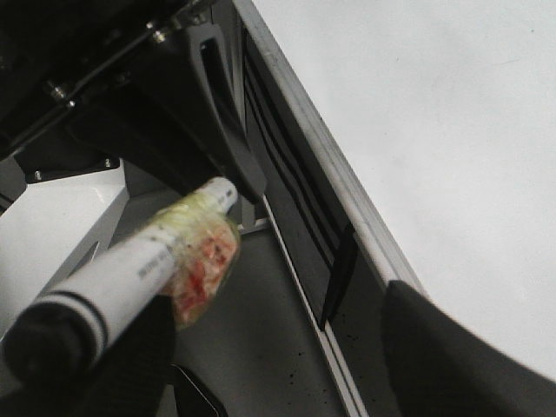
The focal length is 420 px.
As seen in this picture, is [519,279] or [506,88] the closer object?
[519,279]

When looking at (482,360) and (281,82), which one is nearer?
(482,360)

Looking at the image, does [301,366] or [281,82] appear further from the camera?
[301,366]

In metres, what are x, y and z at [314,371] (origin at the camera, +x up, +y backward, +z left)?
(-0.424, -1.055, -0.083)

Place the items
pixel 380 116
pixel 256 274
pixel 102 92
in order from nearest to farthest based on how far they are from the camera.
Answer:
pixel 102 92, pixel 380 116, pixel 256 274

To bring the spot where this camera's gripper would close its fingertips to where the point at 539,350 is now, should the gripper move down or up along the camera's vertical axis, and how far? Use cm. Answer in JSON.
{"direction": "down", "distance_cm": 4.5}

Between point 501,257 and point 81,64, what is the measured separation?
0.229 metres

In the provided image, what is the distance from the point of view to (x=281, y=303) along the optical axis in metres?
1.163

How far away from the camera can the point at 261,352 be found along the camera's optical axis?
1.081 meters

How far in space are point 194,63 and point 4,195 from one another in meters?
0.386

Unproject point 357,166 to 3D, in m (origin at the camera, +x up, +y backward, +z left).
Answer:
(0.025, -0.317, -0.057)

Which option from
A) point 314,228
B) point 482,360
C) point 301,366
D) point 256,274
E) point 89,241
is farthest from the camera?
point 256,274

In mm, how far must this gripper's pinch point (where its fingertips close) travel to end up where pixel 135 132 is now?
88

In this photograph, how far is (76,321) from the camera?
0.238 ft

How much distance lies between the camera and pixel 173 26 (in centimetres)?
14.2

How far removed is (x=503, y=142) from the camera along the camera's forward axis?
0.262 metres

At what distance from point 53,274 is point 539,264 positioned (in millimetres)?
423

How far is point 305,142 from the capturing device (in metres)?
0.358

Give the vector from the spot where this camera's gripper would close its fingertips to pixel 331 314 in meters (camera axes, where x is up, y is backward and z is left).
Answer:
(-0.134, -0.499, -0.072)

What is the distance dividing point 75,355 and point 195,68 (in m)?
0.105

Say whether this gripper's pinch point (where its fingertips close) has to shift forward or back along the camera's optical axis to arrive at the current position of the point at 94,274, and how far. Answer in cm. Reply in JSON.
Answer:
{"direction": "back", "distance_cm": 3.5}

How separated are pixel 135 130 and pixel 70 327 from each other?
99 mm

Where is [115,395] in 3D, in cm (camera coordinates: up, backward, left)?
(-3.4, -7.4, 2.8)

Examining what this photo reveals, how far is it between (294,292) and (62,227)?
0.822m

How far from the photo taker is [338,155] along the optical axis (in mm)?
327

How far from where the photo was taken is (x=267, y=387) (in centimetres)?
102.6

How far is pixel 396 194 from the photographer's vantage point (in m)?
0.291
